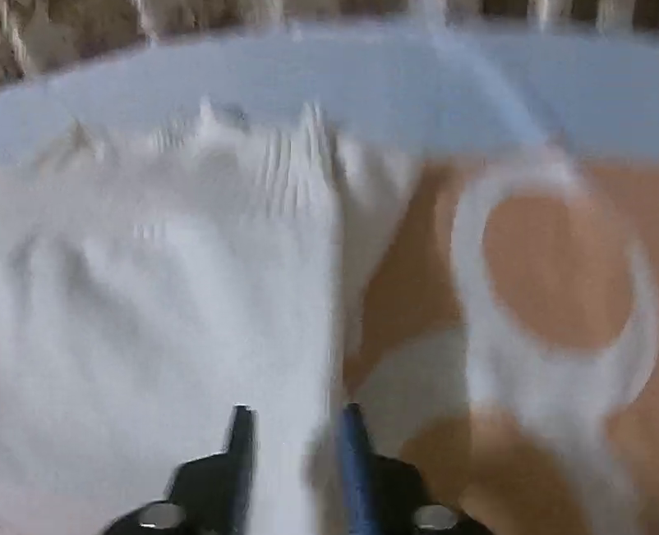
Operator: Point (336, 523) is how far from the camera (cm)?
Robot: 14.3 centimeters
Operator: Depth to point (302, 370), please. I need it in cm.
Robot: 17.4 centimeters
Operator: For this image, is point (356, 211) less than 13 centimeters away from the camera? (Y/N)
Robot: N
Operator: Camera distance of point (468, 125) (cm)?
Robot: 31.2 centimeters
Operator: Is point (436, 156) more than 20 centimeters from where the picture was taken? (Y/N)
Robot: Y
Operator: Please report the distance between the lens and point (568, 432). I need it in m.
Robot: 0.165 meters
